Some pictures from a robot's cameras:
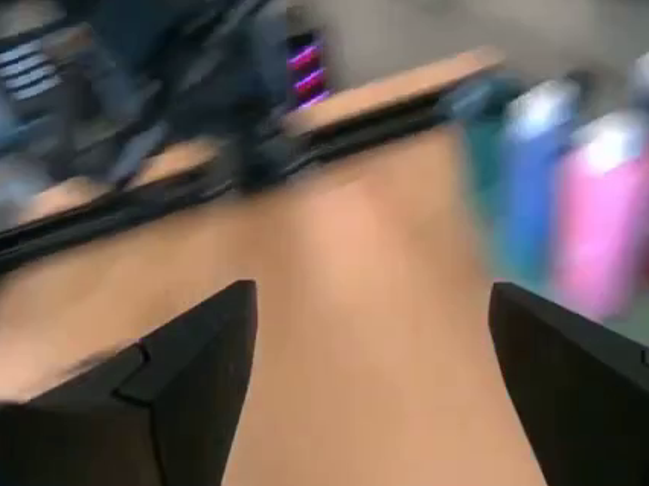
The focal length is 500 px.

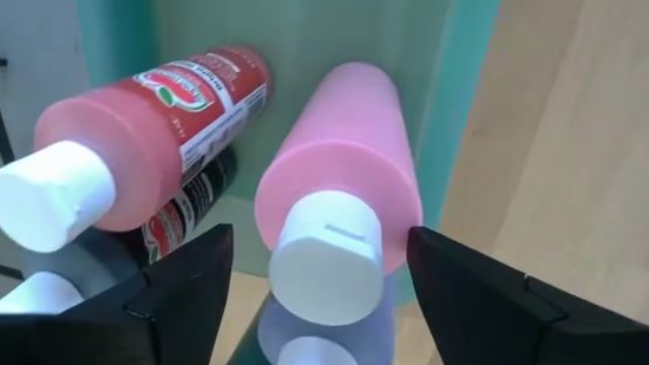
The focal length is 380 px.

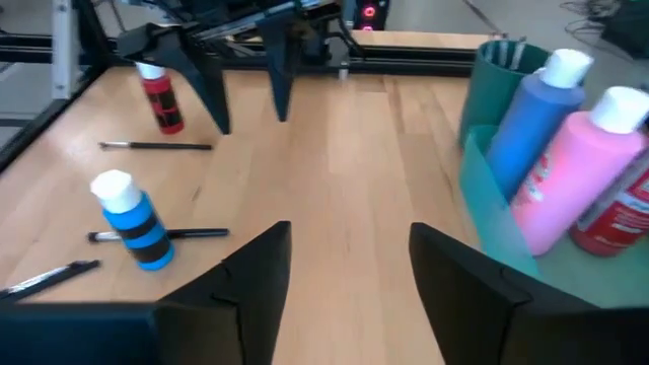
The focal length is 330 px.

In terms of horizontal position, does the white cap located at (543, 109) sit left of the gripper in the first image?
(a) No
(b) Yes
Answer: a
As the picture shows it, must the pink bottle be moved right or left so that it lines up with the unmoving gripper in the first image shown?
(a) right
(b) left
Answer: b
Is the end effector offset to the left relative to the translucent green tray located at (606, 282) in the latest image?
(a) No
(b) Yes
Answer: b
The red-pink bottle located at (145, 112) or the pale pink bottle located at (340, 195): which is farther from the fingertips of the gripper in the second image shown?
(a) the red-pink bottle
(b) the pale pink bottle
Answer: a
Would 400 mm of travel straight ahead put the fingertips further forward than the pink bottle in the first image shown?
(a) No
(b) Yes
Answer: b
